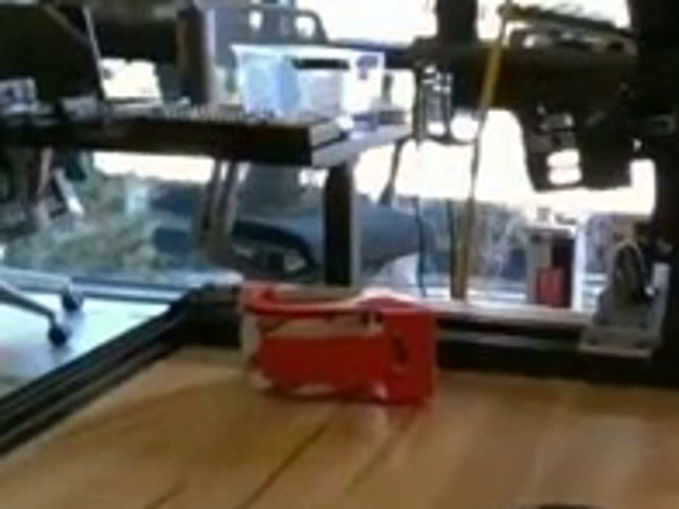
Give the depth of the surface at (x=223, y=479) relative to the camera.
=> 61.4 centimeters
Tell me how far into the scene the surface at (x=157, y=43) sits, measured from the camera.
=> 282.5 centimeters
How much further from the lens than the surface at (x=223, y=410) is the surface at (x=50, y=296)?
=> 321.2 centimeters
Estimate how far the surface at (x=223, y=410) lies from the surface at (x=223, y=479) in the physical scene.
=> 10.6 centimeters
